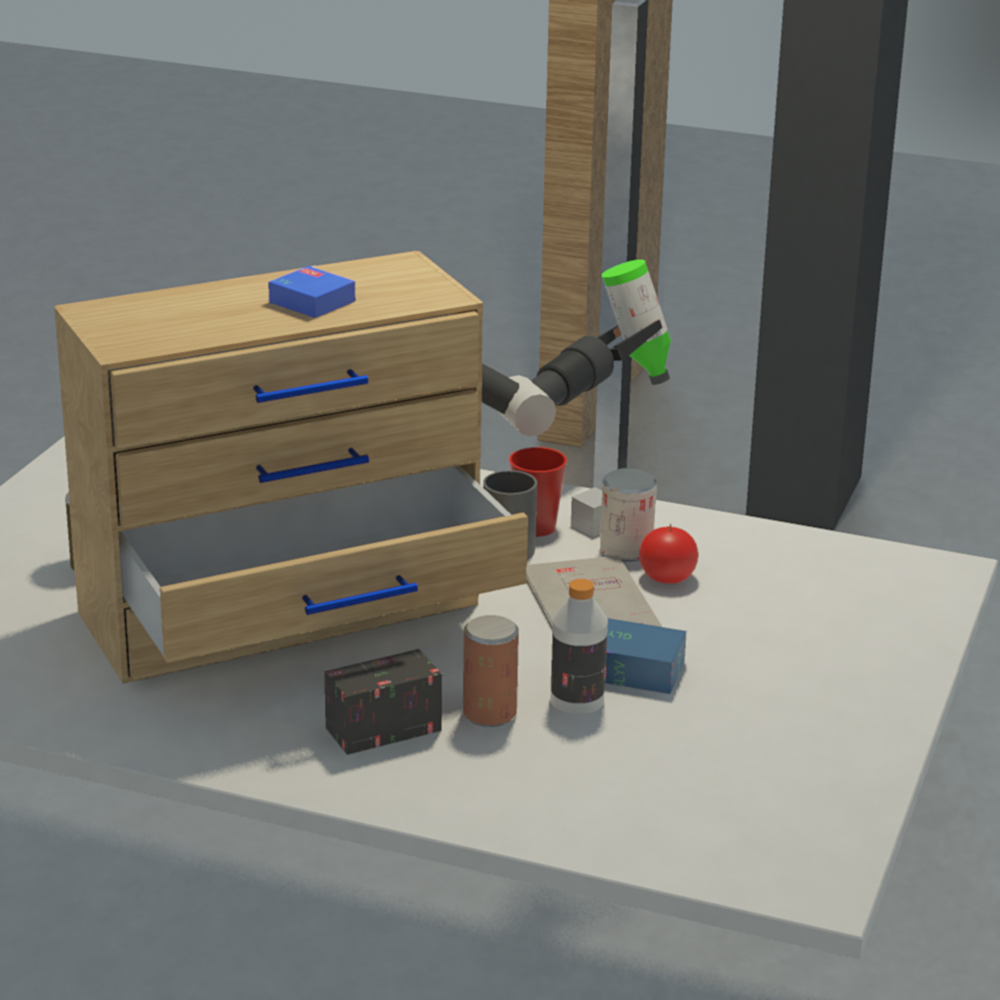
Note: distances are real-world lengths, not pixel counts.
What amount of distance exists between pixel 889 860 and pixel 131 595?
37.29 inches

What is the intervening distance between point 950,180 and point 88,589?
4.648 meters

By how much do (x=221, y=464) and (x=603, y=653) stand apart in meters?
0.513

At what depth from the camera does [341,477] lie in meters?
2.808

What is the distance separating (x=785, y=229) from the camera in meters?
4.616

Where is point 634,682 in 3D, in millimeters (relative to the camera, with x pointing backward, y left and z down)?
(-2814, -167, 226)

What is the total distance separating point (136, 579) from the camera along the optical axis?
270.0 cm

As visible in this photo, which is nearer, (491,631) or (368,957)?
(491,631)

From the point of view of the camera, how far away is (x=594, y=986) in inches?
137.87

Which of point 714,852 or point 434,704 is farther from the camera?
point 434,704

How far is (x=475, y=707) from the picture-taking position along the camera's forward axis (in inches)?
107.18

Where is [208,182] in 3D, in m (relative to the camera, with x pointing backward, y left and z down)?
(-6.845, 0.879, -0.957)

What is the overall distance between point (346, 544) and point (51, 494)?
584 millimetres

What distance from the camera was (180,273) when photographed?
242.86 inches

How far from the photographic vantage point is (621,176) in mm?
4091

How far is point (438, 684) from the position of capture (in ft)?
8.829
